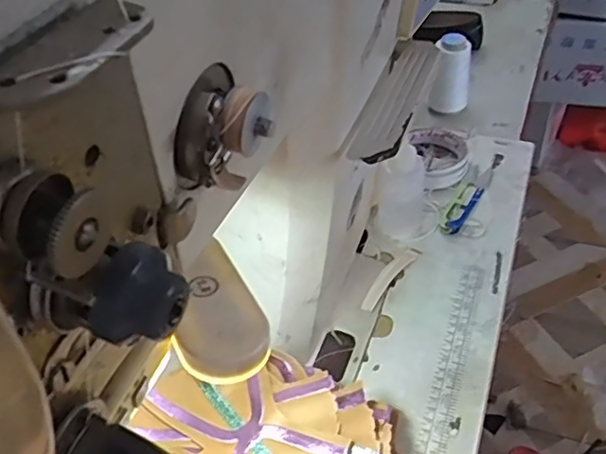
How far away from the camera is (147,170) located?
15.9cm

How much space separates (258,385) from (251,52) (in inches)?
12.09

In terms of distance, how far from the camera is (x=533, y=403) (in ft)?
4.148

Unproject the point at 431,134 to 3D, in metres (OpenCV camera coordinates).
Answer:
(0.152, -0.109, 0.720)

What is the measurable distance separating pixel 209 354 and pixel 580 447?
3.935ft

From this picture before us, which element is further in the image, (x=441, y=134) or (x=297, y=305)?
(x=441, y=134)

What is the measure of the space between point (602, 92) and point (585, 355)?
68.3 centimetres

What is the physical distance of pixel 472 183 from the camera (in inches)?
26.33

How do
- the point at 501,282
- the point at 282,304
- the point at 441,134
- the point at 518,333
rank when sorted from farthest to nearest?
the point at 518,333
the point at 441,134
the point at 501,282
the point at 282,304

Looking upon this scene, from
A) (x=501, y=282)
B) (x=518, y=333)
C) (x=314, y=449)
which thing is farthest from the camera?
(x=518, y=333)

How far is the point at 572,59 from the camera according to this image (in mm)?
1460

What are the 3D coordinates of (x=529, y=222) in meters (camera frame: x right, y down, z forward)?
(0.605, -0.011, 1.620)

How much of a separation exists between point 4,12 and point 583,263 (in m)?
1.630

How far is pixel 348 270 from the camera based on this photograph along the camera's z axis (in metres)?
0.590

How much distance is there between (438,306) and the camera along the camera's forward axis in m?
0.556

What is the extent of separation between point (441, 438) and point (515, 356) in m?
0.964

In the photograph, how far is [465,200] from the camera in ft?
2.155

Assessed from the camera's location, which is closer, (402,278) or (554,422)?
(402,278)

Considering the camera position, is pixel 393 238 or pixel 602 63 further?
pixel 602 63

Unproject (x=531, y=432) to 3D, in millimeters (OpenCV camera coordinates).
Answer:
(461, 415, 1225)

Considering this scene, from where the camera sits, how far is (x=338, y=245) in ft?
1.977

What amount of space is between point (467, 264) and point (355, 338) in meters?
0.136

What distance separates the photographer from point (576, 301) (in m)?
1.421
